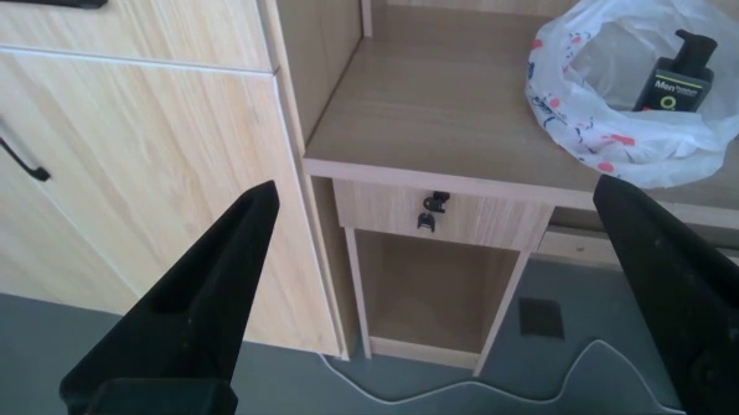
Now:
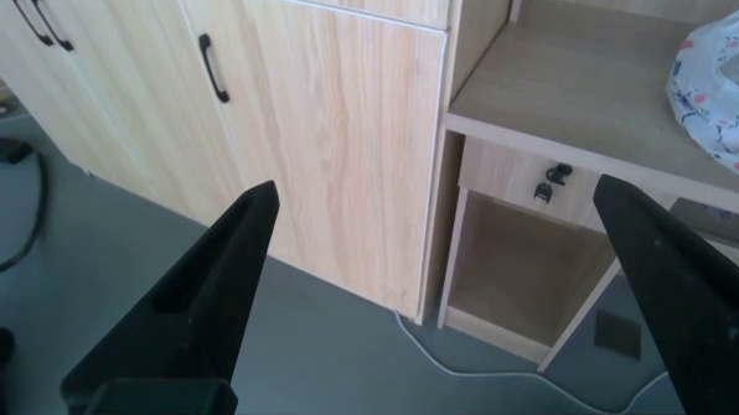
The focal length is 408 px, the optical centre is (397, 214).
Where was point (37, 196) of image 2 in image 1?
out of view
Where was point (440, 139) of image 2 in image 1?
[307, 185]
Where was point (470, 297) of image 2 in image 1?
[391, 322]
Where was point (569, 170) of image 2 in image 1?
[446, 196]
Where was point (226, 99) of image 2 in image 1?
[45, 177]
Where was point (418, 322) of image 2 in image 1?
[345, 358]
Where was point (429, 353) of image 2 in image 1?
[362, 388]
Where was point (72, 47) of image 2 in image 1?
out of view
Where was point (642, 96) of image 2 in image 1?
[506, 101]
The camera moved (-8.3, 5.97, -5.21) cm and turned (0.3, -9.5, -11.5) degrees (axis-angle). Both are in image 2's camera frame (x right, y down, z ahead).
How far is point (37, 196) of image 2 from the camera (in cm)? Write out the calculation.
Match in image 1: out of view, so can't triangulate
Depth by eye ≈ 131.7 cm
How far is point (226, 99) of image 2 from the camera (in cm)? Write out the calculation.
Match in image 1: (45, 177)
Lens distortion: small
With the camera's turn undone = (45, 177) rotated by (-0.3, 9.5, 11.5) degrees = (161, 128)
Parallax in x = 161 - 226 = -65 px
Pixels from centre = 161 - 397 = -236 px
Depth = (focal length * move right - pixels from centre * move ahead) / parallax = (408 * (-8.3) - (-236) * (-5.21)) / (-65) = (-3386.4 - 1229.56) / (-65) = -4615.96 / (-65) = 71.0 cm
